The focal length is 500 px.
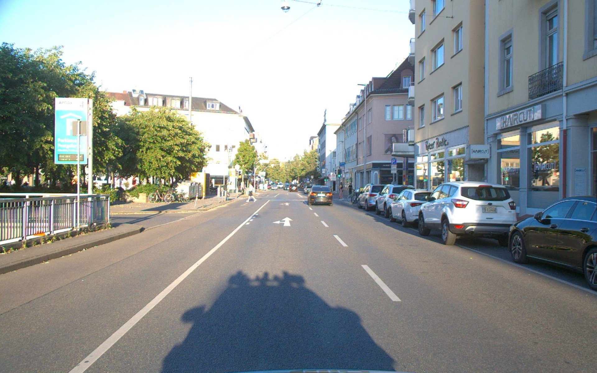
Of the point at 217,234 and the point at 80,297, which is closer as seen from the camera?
the point at 80,297

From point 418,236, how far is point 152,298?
34.0 feet

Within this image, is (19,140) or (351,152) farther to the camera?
(351,152)

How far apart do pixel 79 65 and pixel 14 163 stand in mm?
6579

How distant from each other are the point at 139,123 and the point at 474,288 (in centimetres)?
3341

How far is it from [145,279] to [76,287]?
1041mm

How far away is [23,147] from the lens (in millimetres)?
24168

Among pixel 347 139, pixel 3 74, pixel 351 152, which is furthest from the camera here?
pixel 347 139

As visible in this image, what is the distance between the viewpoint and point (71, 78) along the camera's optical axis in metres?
27.4

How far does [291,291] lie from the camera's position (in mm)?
7305

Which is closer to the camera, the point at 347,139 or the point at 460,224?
the point at 460,224

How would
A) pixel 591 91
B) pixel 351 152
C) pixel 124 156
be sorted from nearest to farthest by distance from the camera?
pixel 591 91
pixel 124 156
pixel 351 152

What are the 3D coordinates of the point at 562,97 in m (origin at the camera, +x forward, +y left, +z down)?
(17.13, -8.83, -2.78)

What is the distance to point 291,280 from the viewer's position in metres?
8.01

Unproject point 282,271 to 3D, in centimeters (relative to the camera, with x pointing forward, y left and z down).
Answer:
(892, 37, 149)

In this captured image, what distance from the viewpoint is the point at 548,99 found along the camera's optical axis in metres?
17.9

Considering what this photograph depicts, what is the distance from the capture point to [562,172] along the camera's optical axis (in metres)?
17.2

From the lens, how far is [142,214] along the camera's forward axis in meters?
26.1

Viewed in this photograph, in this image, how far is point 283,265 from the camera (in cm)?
950

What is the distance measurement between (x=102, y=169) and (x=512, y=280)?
89.7ft

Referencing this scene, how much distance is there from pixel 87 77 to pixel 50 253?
2086 centimetres

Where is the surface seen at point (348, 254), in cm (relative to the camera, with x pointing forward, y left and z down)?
(1126, -100, 152)

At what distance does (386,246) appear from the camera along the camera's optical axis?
498 inches
